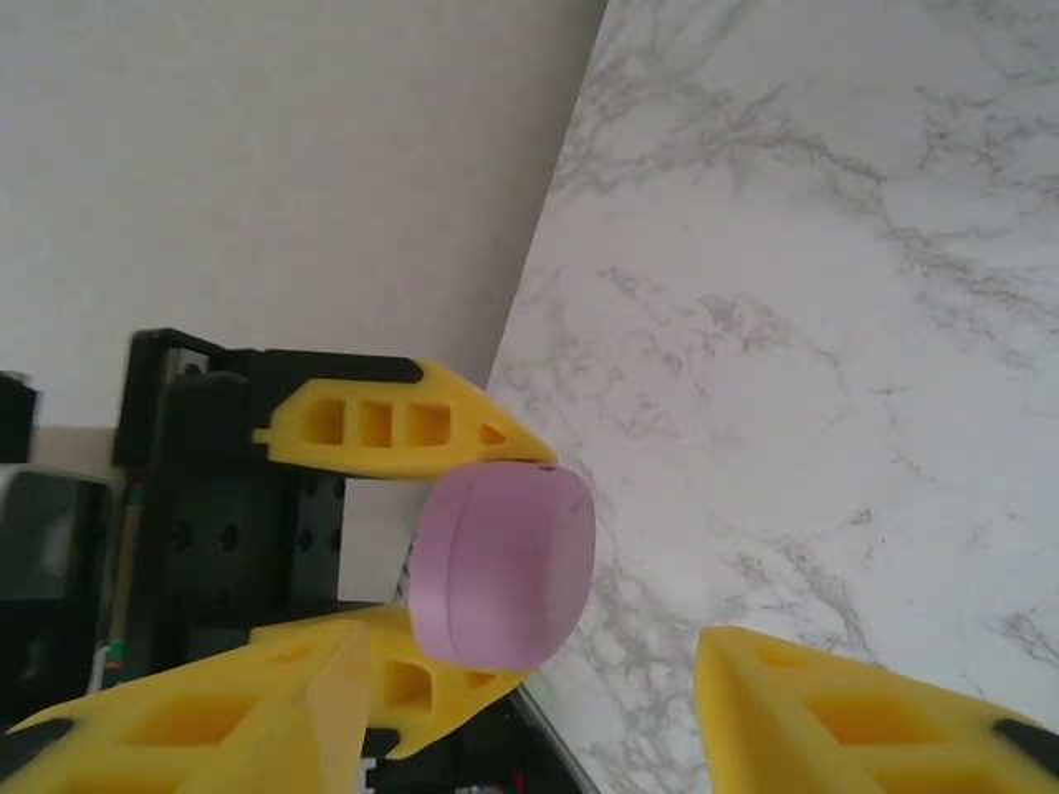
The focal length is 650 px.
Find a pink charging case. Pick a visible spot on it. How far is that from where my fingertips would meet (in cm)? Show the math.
Where the fingertips would meet: at (539, 642), depth: about 9.4 cm
Pink charging case: at (505, 541), depth: about 12.0 cm
Ahead = object depth - fingertip depth = 12.0 - 9.4 = 2.6 cm
Right of the fingertips: about -0.6 cm
Down from the fingertips: about -0.9 cm
Distance = sqrt(ahead^2 + right^2 + down^2) = sqrt(2.6^2 + (-0.6)^2 + (-0.9)^2) = 2.8 cm
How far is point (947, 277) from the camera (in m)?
0.343
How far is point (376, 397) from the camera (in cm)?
14.7
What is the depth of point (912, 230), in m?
0.363
